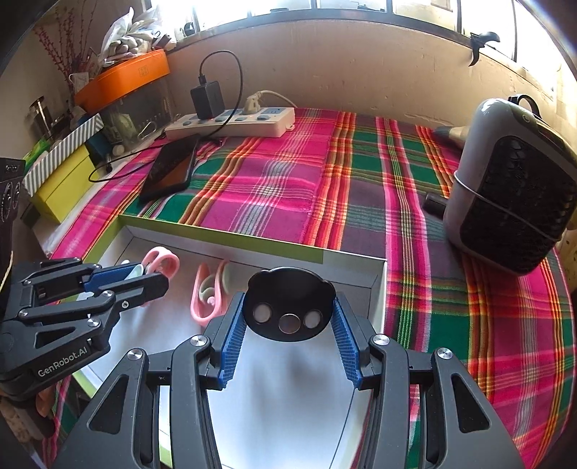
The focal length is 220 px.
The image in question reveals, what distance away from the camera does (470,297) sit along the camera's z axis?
0.126 meters

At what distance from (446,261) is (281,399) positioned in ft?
0.526

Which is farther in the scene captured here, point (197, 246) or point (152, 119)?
point (152, 119)

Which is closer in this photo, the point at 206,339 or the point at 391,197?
the point at 206,339

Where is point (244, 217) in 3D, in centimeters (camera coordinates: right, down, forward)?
(-3.9, -2.3, 20.0)

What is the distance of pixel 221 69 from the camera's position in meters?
0.372

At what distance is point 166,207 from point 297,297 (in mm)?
195

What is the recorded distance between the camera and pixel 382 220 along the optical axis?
0.183m

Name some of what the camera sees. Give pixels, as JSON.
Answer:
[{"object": "yellow-green box", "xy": [61, 188]}, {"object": "orange box", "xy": [122, 78]}]

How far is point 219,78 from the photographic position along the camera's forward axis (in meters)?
0.389

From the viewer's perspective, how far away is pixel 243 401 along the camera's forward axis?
106mm

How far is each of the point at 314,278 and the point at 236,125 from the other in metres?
0.296

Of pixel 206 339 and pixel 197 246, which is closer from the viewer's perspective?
pixel 206 339

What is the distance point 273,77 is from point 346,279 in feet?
1.435

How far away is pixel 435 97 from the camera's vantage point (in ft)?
0.929

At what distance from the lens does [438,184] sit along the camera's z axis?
21.2 cm

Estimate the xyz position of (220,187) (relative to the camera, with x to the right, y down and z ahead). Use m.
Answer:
(-0.074, -0.060, 0.234)

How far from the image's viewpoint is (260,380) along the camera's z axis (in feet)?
0.373
